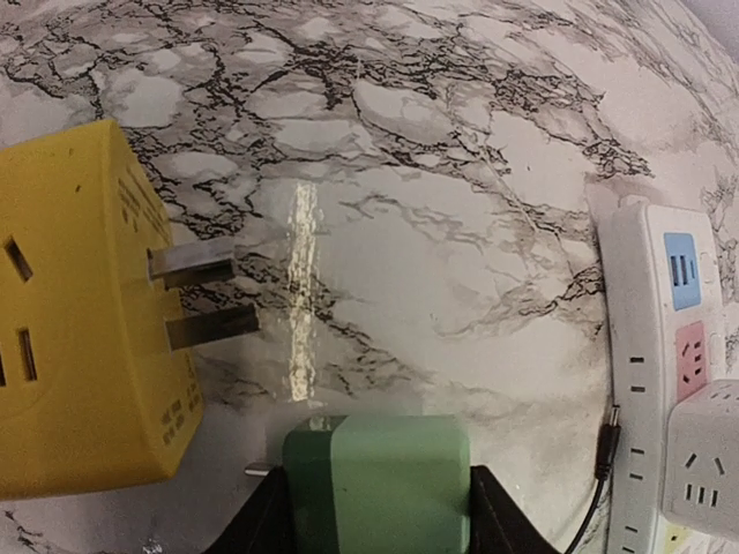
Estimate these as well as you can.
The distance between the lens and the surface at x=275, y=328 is 0.111 metres.
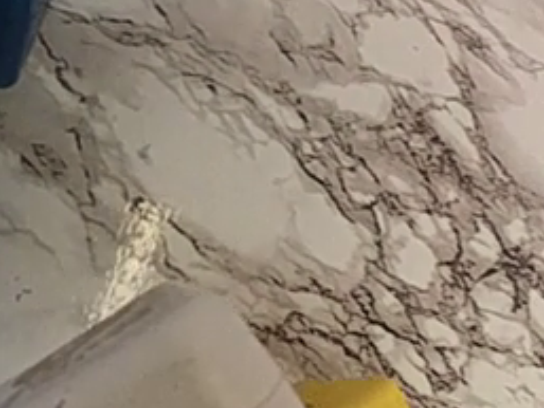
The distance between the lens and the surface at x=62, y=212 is 0.229 metres.
